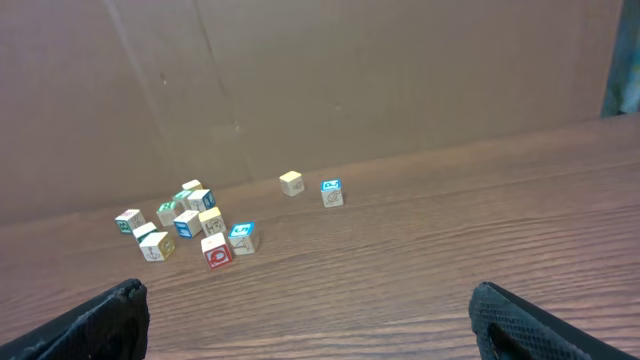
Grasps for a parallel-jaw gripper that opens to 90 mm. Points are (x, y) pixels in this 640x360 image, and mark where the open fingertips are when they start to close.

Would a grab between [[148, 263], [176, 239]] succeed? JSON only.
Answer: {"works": true}

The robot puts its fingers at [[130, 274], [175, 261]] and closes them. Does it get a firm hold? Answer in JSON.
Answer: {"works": false, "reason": "misses"}

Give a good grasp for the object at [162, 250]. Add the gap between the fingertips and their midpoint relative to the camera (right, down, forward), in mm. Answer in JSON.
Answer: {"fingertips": [[138, 262], [180, 240]], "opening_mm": 62, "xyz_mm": [-228, 106, 471]}

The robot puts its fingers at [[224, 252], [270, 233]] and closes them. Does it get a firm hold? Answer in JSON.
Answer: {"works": false, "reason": "blocked"}

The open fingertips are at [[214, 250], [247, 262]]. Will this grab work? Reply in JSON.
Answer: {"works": false, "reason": "slips"}

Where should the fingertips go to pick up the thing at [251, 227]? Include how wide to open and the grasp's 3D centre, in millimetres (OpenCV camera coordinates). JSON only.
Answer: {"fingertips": [[251, 254], [260, 232]], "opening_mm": 47, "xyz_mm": [-82, 87, 436]}

